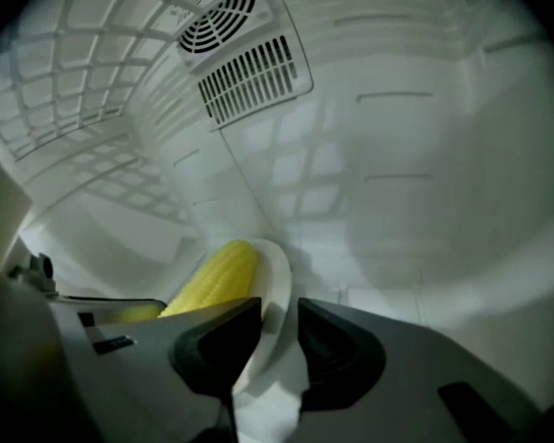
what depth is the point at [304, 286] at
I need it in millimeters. approximately 129 millimeters
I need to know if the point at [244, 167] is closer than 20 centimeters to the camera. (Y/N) Y
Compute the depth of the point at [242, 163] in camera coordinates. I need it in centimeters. approximately 13.7 centimeters
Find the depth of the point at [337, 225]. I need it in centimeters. approximately 13.3 centimeters
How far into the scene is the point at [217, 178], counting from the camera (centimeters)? approximately 15.6 centimeters
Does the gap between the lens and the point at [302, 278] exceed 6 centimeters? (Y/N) Y
